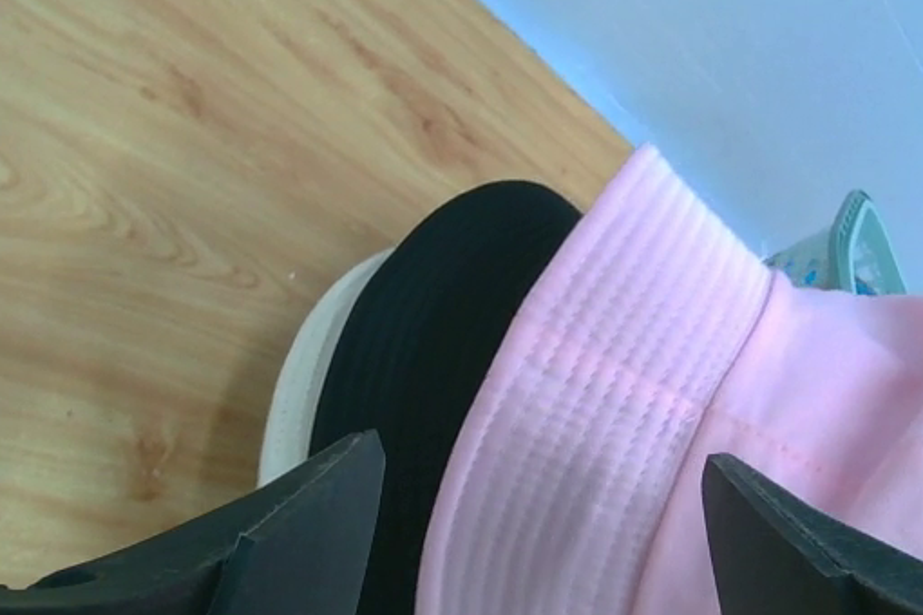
<question>Hey, is the black fabric hat at (431, 317) within 50 mm of your fingertips right now? Write 1 for yes and 0 for no.</question>
<answer>0</answer>
